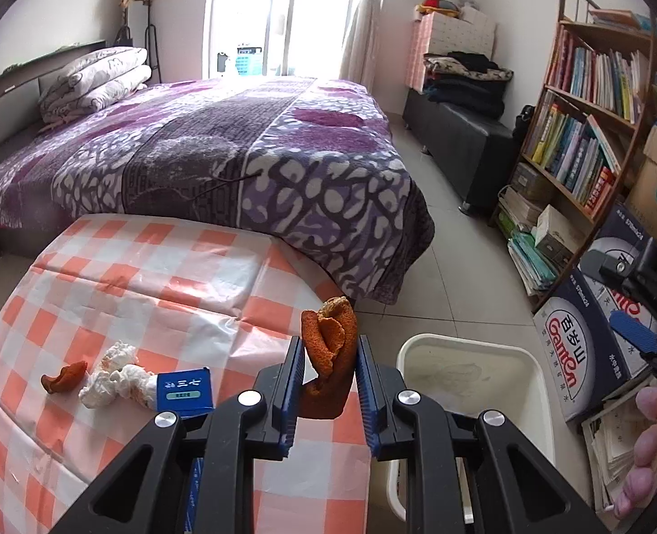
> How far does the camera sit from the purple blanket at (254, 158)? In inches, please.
16.9 inches.
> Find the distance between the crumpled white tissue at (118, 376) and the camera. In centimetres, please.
18.8 centimetres.
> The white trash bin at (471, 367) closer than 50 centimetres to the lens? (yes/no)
Yes.
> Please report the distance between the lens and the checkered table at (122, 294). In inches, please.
11.5 inches.
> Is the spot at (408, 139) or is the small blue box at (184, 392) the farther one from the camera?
The spot at (408, 139).
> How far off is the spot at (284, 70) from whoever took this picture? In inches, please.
77.6 inches.
